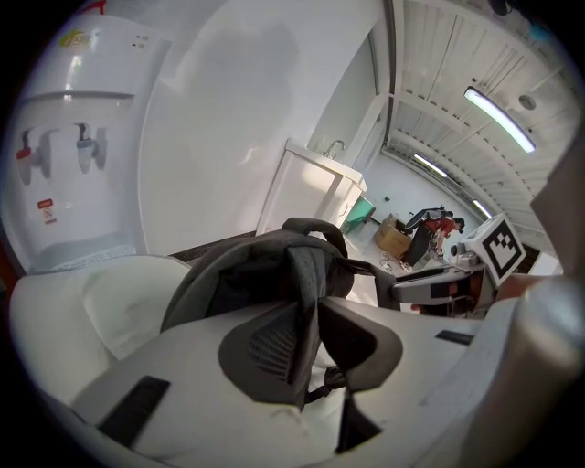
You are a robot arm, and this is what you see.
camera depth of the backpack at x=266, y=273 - 111 mm
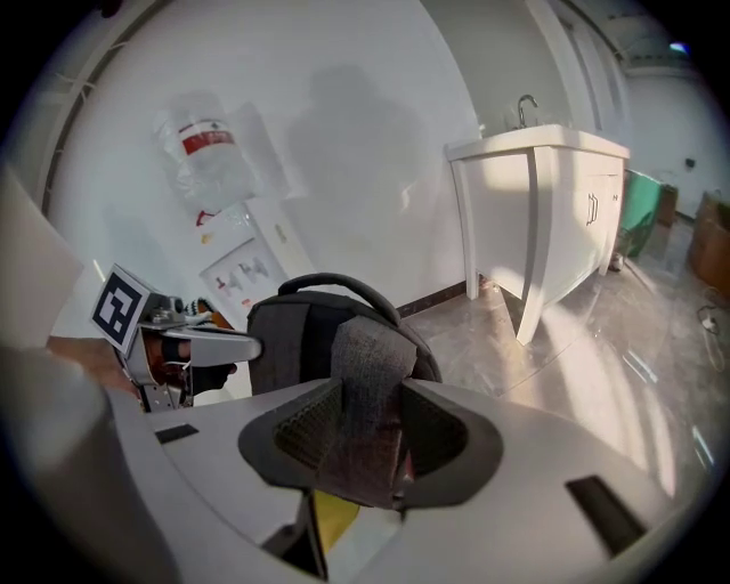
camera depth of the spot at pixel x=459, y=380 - 667 mm
